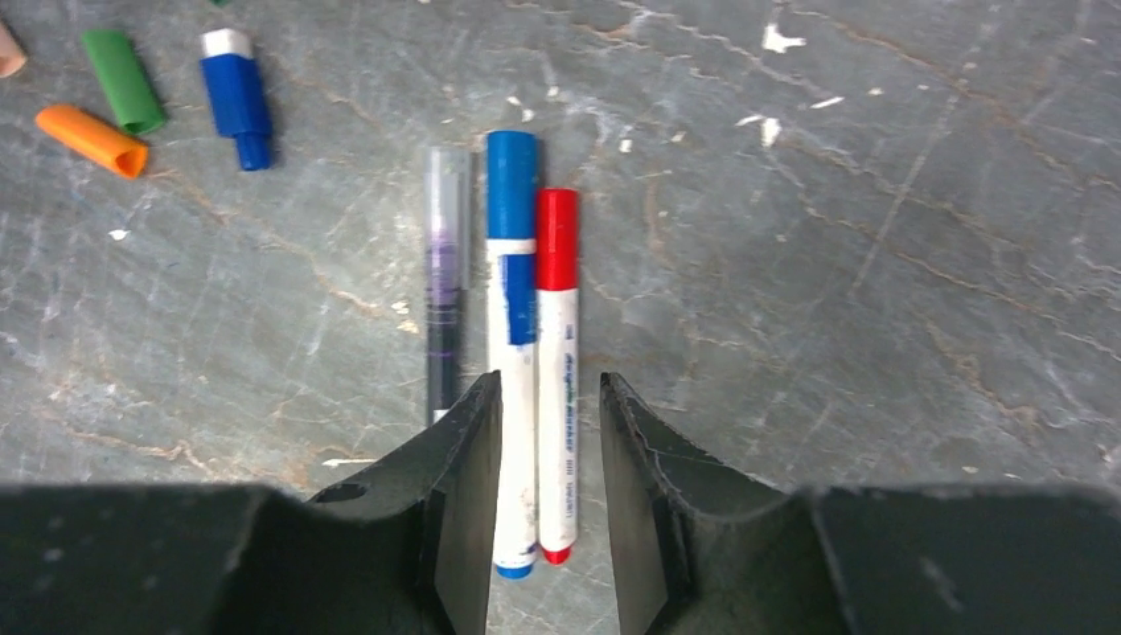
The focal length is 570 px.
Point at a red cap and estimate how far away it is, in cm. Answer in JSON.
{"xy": [558, 201], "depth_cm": 16.9}
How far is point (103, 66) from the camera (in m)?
0.179
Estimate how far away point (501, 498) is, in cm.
18.6
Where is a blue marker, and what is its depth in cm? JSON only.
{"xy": [512, 146], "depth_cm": 16.4}
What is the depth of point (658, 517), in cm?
6.1
